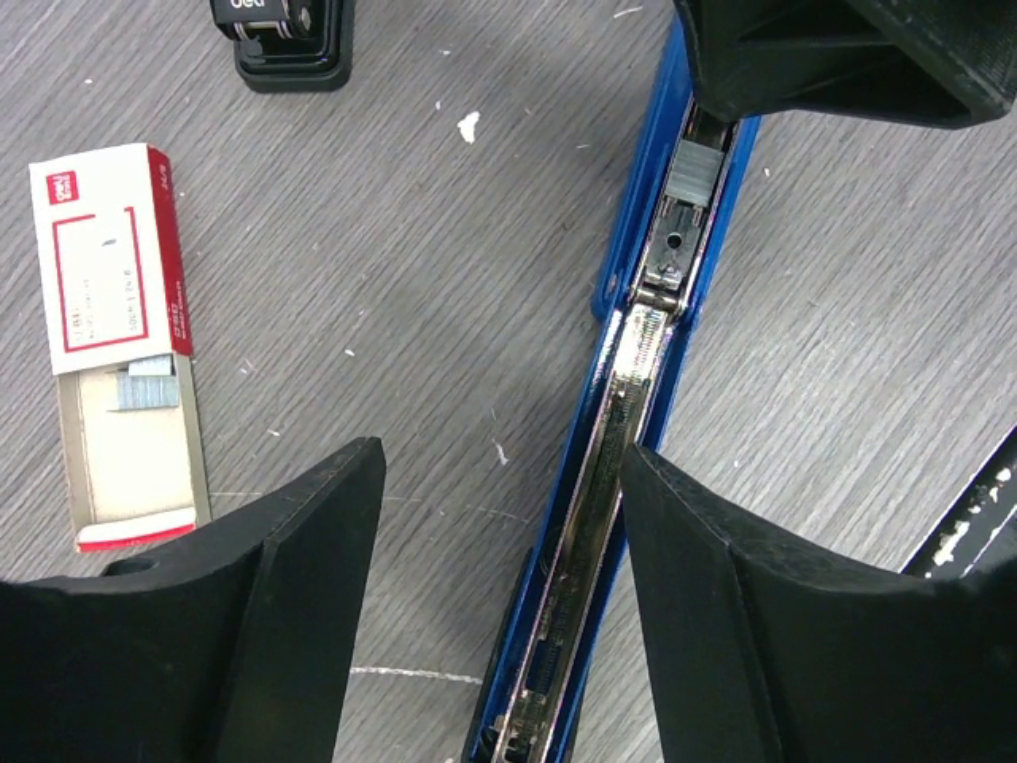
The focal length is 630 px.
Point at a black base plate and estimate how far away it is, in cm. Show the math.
Location: (315, 64)
Endpoints: (236, 48), (351, 45)
Size in pixels = √((351 - 236)² + (48 - 45)²) = 115 px
Real size ≈ 3.7 cm
Depth = focal length · real size / size in pixels = 630 · 3.7 / 115 = 20.3 cm
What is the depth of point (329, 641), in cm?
10.9
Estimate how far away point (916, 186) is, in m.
0.20
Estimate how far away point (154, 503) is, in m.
0.19
